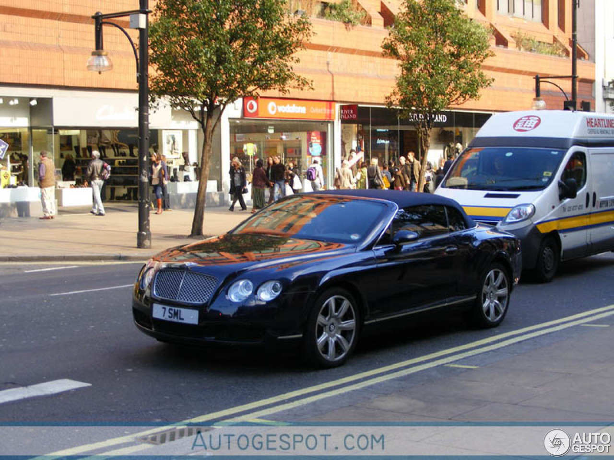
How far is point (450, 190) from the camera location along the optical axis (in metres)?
13.7

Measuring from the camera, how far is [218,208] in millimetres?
29844

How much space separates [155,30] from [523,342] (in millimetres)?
12898

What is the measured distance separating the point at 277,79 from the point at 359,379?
42.9ft

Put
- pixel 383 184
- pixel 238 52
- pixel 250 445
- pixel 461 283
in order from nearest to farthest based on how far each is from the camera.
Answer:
pixel 250 445 → pixel 461 283 → pixel 238 52 → pixel 383 184

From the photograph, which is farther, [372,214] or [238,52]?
[238,52]

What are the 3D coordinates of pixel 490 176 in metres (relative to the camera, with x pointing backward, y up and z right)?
(-13.66, 0.85, 2.87)

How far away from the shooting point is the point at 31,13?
24.8 metres

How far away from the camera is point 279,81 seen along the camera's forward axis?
1934 cm

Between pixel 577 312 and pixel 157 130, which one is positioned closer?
pixel 577 312

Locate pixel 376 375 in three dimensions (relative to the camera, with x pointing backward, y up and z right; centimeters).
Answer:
(-726, -122, 58)

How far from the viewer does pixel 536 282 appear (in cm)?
1299

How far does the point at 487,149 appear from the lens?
14188mm

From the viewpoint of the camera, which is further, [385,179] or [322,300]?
[385,179]

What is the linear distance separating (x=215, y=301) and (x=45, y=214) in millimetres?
18421

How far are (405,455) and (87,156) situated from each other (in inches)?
937

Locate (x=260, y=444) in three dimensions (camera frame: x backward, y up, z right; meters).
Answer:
(-5.40, -1.33, -0.29)

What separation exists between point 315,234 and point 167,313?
171cm

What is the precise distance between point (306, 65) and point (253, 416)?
27759mm

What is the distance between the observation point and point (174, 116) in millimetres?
29359

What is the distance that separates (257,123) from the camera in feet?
104

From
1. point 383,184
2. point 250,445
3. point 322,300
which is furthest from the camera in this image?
point 383,184

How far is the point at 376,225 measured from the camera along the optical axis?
8188 millimetres
